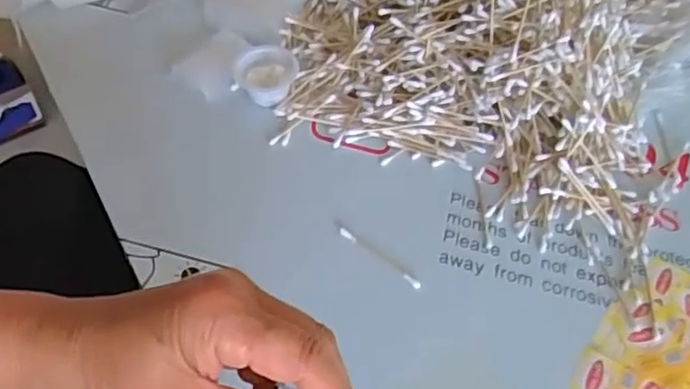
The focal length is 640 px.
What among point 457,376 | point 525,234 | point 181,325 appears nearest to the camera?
point 181,325

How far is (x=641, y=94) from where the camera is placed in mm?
571

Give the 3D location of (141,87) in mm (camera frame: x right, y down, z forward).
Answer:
(-173, -91, 546)

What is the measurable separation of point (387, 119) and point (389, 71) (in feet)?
0.136

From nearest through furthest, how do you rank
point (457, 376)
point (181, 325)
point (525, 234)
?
point (181, 325) → point (457, 376) → point (525, 234)

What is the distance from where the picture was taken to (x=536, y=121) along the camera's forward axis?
550 millimetres

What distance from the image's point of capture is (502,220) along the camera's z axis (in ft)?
1.666

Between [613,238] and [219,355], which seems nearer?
[219,355]

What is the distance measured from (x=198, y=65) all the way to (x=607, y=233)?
1.196 feet

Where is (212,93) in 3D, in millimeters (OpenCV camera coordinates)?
(-113, -86, 549)

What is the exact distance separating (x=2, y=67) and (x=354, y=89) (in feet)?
2.380

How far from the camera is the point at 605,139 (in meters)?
0.537

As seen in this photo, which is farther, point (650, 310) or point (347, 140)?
point (347, 140)

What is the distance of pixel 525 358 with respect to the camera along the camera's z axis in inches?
17.61

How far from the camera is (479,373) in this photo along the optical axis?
1.437 feet

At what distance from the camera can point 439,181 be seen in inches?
20.57

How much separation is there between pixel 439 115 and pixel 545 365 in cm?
21.4

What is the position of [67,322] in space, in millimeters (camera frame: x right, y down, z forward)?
(-110, 50, 254)

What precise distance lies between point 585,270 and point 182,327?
1.144 ft

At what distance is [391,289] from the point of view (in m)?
0.467

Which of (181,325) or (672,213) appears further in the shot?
(672,213)

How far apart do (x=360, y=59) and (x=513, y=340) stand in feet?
0.867

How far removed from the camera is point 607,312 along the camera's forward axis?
472 mm
